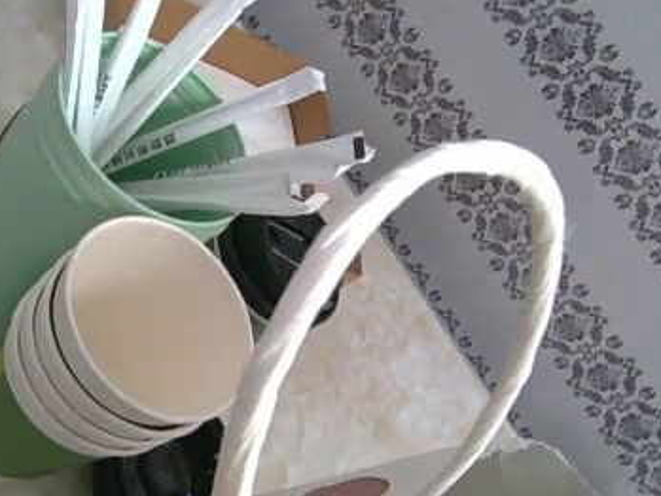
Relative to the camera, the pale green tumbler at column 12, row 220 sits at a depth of 33.0 cm.
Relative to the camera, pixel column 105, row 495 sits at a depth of 37.7 cm.
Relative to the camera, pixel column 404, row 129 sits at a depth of 78.9 cm.
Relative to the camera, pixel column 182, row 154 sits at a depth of 38.4 cm.
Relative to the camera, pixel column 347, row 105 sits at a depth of 80.8 cm.
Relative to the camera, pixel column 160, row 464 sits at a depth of 40.9 cm.
